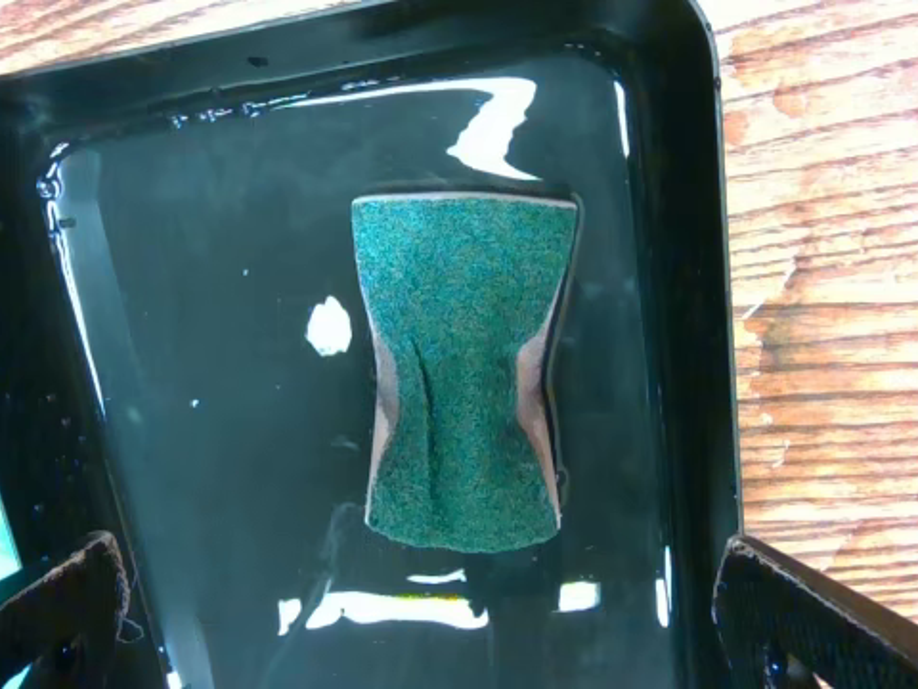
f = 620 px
For alignment with the black tray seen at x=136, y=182, the direction of travel is left.
Measured sideways from the fingers, the position of the green sponge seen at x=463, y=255 is 0.4 inches right.
The forward distance from the fingertips along the gripper's pointing direction to the green sponge is 2.9 inches.
